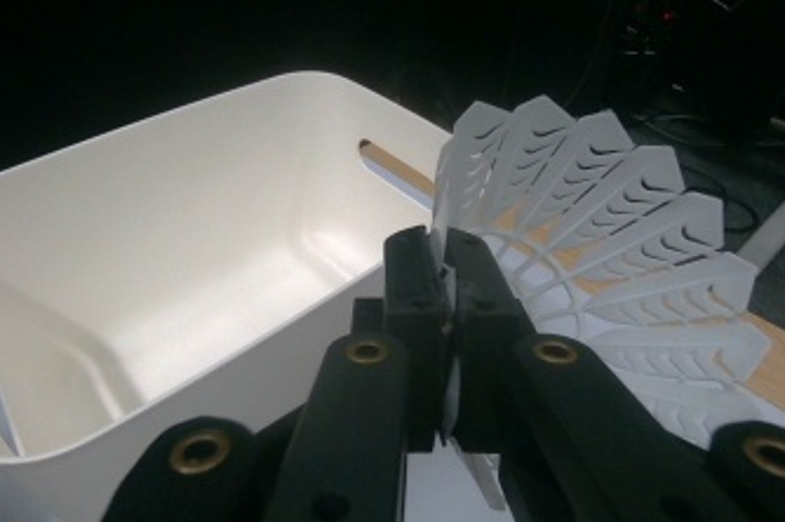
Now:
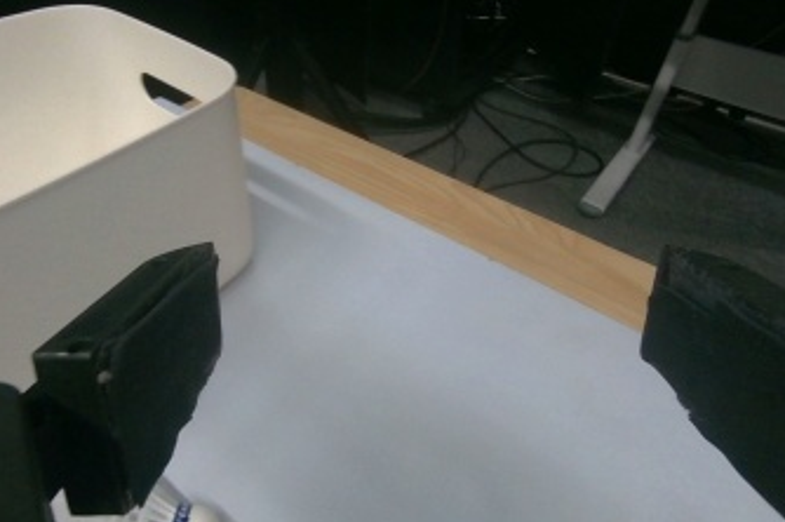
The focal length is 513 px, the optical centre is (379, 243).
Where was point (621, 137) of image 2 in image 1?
[781, 190]
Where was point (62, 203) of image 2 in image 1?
[339, 309]
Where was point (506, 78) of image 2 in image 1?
[646, 116]
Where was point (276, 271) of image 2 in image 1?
hidden
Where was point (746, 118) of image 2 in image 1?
out of view
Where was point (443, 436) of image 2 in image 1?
out of view
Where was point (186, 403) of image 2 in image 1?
on the gripper
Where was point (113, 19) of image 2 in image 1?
[346, 89]
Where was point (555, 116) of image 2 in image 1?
[702, 161]
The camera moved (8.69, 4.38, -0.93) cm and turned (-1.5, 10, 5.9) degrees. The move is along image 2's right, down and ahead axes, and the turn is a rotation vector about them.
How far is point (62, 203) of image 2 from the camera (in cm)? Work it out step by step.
Same point in image 1: (339, 309)
Lens distortion: small
With the camera's turn undone = (339, 309) rotated by (1.5, -10, -5.9) degrees = (254, 306)
Disparity in x = 254 - 62 = 192 px
Pixels from centre = 254 - 379 = -125 px
Depth = (focal length * move right - pixels from centre * move ahead) / disparity = (513 * 8.69 - (-125) * (-0.93)) / 192 = (4457.97 - 116.25) / 192 = 4341.72 / 192 = 22.6 cm
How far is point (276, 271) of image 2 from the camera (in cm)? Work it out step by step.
Same point in image 1: hidden, so can't triangulate
Estimated depth ~ 38.0 cm
